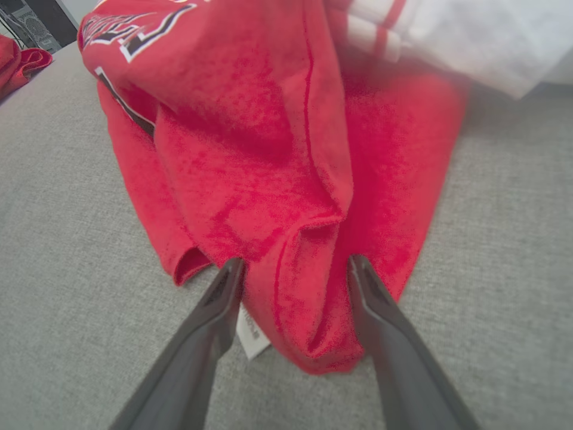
the spot at pixel (151, 337) distance to camera	10.7 cm.
d(the spot at pixel (314, 126), the spot at pixel (475, 180))	5.6 cm.
the white sleeve at (476, 42) / the spot at pixel (79, 344) distance	18.4 cm.
d(the spot at pixel (151, 337), the spot at pixel (469, 26))	15.2 cm.
depth to the white sleeve at (476, 42)	9.6 cm.
camera depth of the spot at pixel (456, 233)	9.0 cm.
the spot at pixel (456, 233) to the spot at pixel (61, 242) straight line	18.1 cm.
